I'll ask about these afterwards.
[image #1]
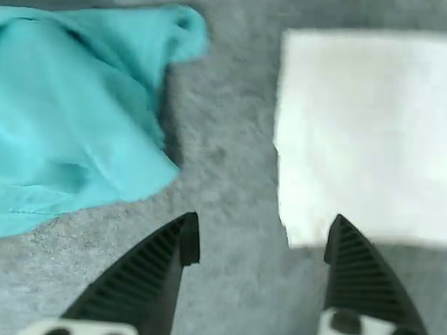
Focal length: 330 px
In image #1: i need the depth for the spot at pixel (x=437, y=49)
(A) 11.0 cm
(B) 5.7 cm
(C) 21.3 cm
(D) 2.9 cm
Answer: (C)
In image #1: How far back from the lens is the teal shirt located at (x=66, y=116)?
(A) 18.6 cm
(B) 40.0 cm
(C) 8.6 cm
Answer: (A)
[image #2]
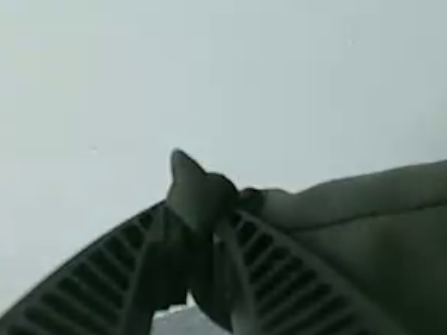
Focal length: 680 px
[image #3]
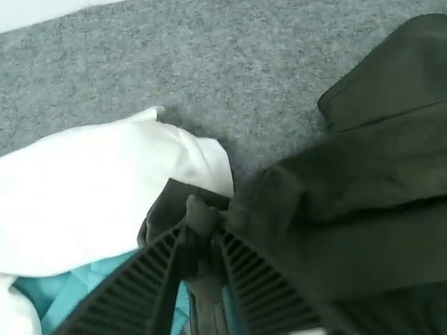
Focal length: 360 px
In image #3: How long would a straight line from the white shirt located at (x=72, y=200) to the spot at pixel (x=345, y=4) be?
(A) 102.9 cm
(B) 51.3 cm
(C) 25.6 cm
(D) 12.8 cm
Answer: (C)
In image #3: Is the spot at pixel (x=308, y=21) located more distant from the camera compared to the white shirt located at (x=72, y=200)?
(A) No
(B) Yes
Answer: (B)
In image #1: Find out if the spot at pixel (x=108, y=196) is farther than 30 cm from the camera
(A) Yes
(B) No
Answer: (B)
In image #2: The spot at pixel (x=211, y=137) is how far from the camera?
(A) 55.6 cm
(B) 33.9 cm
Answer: (A)
